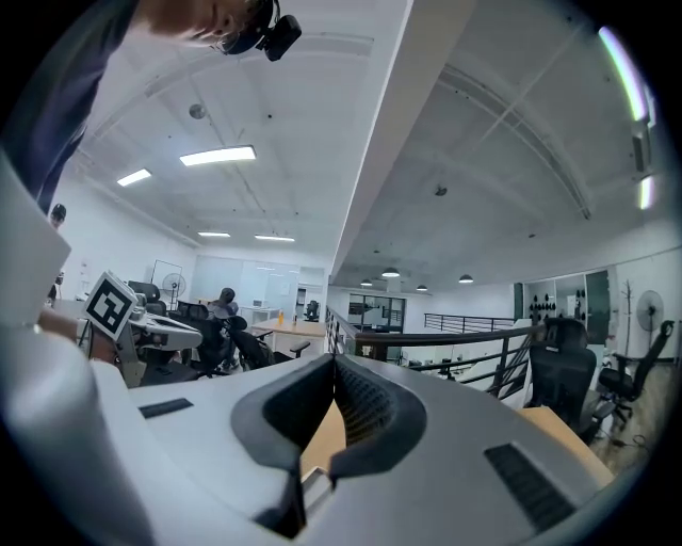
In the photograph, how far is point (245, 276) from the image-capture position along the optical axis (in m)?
4.95

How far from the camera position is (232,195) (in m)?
3.49

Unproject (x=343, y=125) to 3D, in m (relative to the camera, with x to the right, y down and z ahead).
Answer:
(0.067, -2.124, 1.806)

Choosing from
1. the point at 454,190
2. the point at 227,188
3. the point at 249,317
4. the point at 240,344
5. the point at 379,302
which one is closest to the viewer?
the point at 240,344

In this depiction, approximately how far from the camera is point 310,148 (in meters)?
2.26

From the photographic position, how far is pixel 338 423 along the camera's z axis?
0.46 meters

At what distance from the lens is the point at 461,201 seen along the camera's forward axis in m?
2.81

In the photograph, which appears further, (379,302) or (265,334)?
(379,302)

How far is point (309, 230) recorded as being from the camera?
5.31 m

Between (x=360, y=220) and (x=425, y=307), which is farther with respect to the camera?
(x=425, y=307)

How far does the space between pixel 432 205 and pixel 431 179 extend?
810mm

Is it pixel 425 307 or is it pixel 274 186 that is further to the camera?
pixel 425 307

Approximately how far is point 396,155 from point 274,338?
2.28m

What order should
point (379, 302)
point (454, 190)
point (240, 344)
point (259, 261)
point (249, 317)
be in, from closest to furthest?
1. point (240, 344)
2. point (454, 190)
3. point (249, 317)
4. point (259, 261)
5. point (379, 302)

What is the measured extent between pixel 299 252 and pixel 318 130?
3.85m

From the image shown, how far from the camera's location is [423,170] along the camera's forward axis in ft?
7.65

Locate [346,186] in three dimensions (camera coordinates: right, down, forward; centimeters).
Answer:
(16.6, -185.7, 312.5)

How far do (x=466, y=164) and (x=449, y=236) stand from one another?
2.65 metres

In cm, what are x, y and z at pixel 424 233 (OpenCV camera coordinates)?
(252.4, -122.8, 434.4)

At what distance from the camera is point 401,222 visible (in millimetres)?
4037

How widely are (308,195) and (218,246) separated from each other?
13.479ft

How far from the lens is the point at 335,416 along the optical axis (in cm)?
50.2

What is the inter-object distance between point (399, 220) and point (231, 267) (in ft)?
18.08
